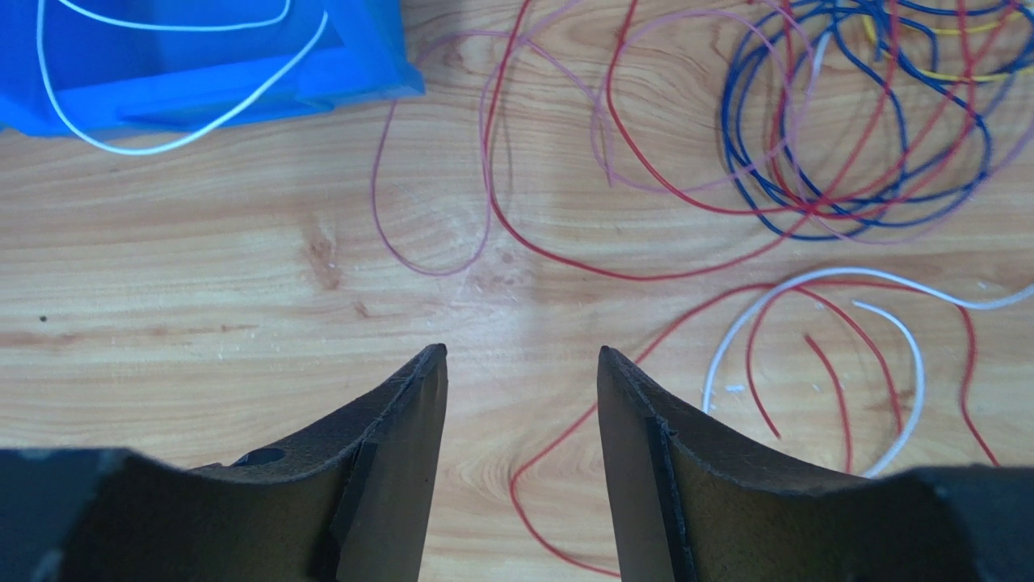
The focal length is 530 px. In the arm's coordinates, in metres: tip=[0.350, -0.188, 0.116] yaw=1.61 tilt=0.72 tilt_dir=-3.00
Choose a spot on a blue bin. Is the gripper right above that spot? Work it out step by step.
Blue bin: pixel (141, 79)
Going straight down, the gripper lands at: (543, 301)
Gap right in the picture ≈ -0.148 m
Gap up in the picture ≈ 0.091 m
Picture right, in the arm's axes = (cos(yaw), sin(yaw)) = (cos(1.61), sin(1.61)) = (-0.039, 0.999)
Picture up, in the arm's axes = (-sin(yaw), cos(yaw)) = (-0.999, -0.039)
Move = gap right * picture right + gap up * picture up = -0.148 * (-0.039, 0.999) + 0.091 * (-0.999, -0.039) = (-0.085, -0.151) m
New position = tip + move = (0.350, -0.188) + (-0.085, -0.151) = (0.265, -0.339) m
Distance to move = sqrt((-0.085)^2 + (-0.151)^2) = 0.173 m
Lined up (within 0.02 m)? 0.173 >= 0.02, so no
